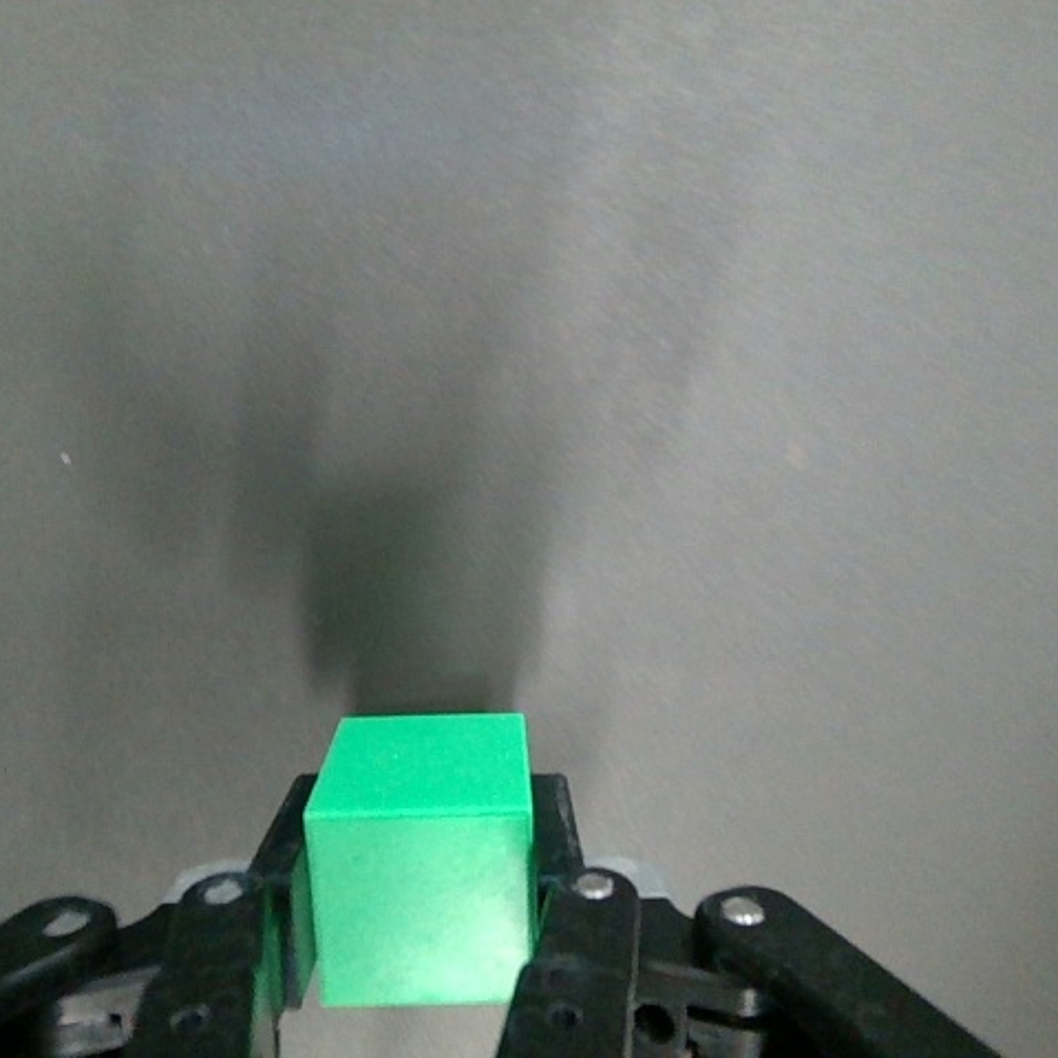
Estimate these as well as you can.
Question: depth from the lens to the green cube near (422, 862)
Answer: 12.8 centimeters, roughly.

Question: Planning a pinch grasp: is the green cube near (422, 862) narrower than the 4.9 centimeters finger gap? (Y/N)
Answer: Y

